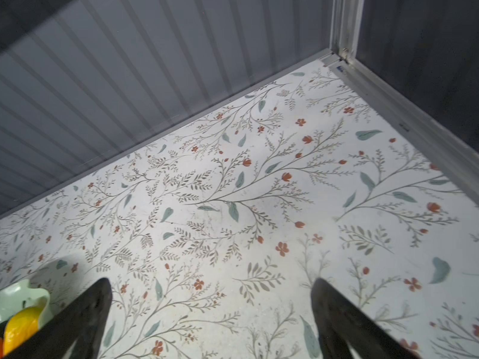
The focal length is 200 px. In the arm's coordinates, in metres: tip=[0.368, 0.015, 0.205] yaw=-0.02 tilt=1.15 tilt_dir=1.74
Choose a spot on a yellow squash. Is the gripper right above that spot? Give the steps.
Yellow squash: at (21, 328)
Where the gripper would land: (271, 317)
Error right in the picture ≈ -0.339 m
Error up in the picture ≈ -0.007 m
Picture right, in the arm's axes = (cos(yaw), sin(yaw)) = (cos(-0.02), sin(-0.02)) = (1.000, -0.020)
Picture up, in the arm's axes = (-sin(yaw), cos(yaw)) = (0.020, 1.000)
Move = error right · picture right + error up · picture up = -0.339 · (1.000, -0.020) + (-0.007) · (0.020, 1.000) = (-0.339, 0.000) m
Goal = tip + move = (0.368, 0.015) + (-0.339, 0.000) = (0.029, 0.015) m
Distance to move = √((-0.339)² + 0.000²) = 0.339 m
Lined up (within 0.02 m)? 0.339 ≥ 0.02, so no
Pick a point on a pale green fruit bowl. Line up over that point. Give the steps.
Pale green fruit bowl: at (17, 297)
Where the gripper would land: (271, 317)
Error right in the picture ≈ -0.419 m
Error up in the picture ≈ 0.037 m
Picture right, in the arm's axes = (cos(yaw), sin(yaw)) = (cos(-0.02), sin(-0.02)) = (1.000, -0.020)
Picture up, in the arm's axes = (-sin(yaw), cos(yaw)) = (0.020, 1.000)
Move = error right · picture right + error up · picture up = -0.419 · (1.000, -0.020) + 0.037 · (0.020, 1.000) = (-0.418, 0.045) m
Goal = tip + move = (0.368, 0.015) + (-0.418, 0.045) = (-0.050, 0.060) m
Distance to move = √((-0.418)² + 0.045²) = 0.420 m
Lined up before moving (within 0.02 m)? 0.420 ≥ 0.02, so no
